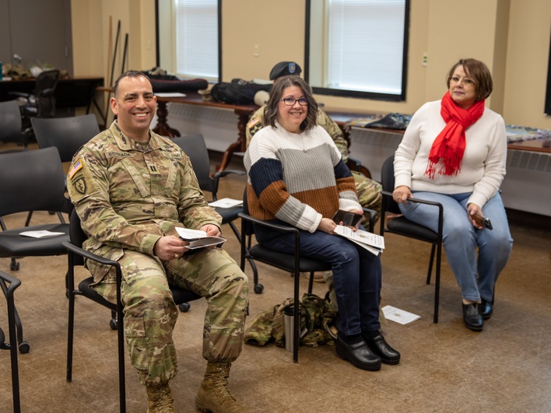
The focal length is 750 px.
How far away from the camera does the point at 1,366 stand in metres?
3.14

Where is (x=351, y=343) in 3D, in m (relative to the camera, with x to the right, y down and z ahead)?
(0.33, 0.59, 3.24)

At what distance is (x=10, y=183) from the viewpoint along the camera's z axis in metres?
3.67

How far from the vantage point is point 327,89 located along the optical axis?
7.22 m

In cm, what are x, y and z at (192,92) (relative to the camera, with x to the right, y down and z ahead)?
(-89, -122, 796)

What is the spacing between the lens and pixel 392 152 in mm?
6371

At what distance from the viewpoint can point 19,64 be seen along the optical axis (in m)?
9.52

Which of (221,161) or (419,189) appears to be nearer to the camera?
(419,189)

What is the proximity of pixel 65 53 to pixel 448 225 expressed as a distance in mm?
7747

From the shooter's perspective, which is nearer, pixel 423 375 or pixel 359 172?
pixel 423 375

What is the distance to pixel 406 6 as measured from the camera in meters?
6.35

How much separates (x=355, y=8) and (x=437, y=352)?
170 inches

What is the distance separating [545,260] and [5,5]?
7499 mm

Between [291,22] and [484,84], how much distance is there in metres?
3.92

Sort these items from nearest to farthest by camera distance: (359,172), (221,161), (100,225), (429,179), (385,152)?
(100,225)
(429,179)
(359,172)
(385,152)
(221,161)

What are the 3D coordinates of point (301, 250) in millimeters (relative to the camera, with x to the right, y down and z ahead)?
(111, 186, 3191)

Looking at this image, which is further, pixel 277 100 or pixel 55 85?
pixel 55 85

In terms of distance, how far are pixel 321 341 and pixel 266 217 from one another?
0.64 metres

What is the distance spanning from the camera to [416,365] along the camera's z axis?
3253 mm

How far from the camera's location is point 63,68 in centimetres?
1009

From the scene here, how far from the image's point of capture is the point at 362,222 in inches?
141

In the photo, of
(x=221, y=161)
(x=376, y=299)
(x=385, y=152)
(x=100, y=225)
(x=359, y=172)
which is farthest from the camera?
(x=221, y=161)

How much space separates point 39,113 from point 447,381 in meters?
6.11
